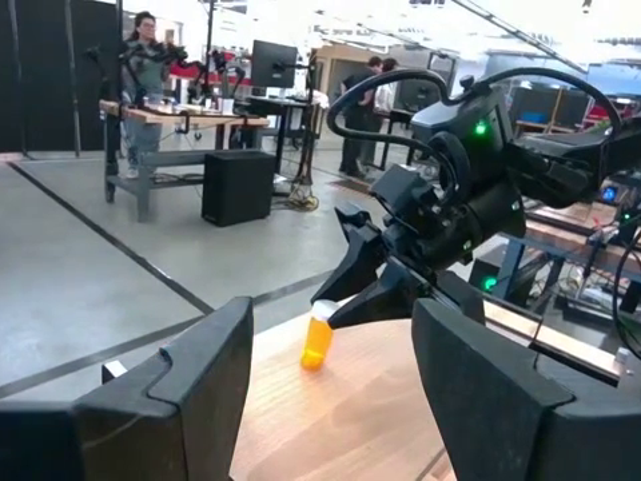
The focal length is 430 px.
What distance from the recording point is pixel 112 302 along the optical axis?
2.250 metres

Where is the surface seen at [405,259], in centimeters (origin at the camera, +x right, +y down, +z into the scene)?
(7.3, 1.7, 38.1)

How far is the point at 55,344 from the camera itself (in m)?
1.853

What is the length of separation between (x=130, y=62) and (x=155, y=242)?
4.944 feet

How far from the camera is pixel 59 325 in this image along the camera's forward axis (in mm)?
1980

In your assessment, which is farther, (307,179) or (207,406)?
(307,179)

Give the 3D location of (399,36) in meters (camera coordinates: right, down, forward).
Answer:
(0.932, -2.401, 5.145)

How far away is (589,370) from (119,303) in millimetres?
2155

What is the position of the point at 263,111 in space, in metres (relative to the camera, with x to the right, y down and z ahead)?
(-0.579, -1.305, 4.376)

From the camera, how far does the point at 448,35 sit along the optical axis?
5082 millimetres

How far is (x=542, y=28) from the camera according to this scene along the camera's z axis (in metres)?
4.844

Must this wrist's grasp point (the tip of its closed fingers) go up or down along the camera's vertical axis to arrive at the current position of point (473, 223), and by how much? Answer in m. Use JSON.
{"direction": "up", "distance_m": 0.034}

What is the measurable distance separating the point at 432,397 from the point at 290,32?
18.099ft

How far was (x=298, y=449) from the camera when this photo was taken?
0.304 metres

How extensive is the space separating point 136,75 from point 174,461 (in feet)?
12.820

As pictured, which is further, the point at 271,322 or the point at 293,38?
the point at 293,38

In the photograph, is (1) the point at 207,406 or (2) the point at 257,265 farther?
(2) the point at 257,265

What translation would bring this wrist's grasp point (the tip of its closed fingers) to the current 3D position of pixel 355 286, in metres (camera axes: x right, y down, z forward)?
(0.027, 0.023, 0.293)

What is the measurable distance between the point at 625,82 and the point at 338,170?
11.275 ft

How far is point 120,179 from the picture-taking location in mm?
3511

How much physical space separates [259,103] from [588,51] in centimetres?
354.2

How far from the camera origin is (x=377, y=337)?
0.463 m

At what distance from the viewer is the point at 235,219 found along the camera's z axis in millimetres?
3726

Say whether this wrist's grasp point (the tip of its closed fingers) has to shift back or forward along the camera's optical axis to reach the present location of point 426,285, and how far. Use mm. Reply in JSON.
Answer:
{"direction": "forward", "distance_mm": 261}

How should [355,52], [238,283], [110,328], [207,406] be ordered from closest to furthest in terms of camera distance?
[207,406] → [110,328] → [238,283] → [355,52]

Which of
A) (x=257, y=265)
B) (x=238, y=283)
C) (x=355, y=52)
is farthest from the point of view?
(x=355, y=52)

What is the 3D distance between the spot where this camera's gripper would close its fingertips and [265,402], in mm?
261
